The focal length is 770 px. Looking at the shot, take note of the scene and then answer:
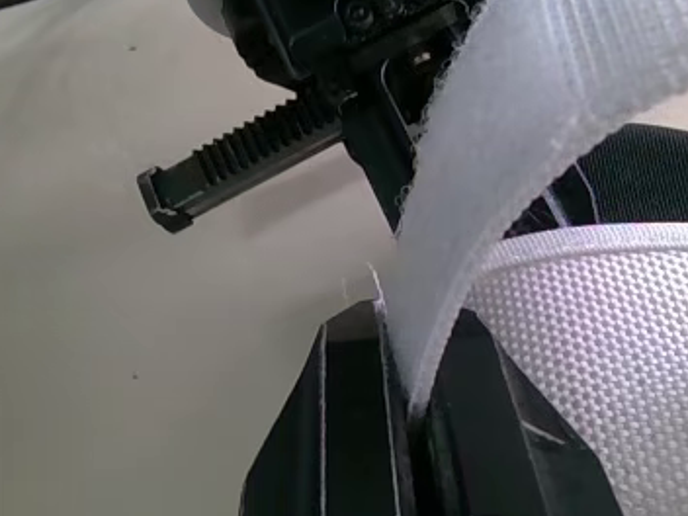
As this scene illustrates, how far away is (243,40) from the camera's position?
138mm

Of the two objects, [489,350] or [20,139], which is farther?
[20,139]

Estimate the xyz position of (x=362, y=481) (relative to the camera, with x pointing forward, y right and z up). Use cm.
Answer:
(6.4, 0.2, -1.9)

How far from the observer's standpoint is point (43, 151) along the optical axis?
225 mm

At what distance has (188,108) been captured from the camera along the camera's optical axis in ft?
0.72

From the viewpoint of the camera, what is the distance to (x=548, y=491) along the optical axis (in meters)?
0.06

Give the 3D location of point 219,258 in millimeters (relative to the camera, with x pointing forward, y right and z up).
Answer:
(191, -31, 0)

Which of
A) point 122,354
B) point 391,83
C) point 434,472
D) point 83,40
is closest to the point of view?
point 434,472

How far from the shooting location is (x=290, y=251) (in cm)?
18.6

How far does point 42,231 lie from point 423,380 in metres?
0.16

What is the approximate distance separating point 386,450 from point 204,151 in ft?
0.34

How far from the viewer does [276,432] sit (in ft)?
0.23

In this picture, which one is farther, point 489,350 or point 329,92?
point 329,92

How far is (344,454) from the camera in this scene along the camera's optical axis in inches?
2.60

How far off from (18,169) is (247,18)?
12.0 centimetres

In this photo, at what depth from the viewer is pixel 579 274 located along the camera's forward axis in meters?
0.10

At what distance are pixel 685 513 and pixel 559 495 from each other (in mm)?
39
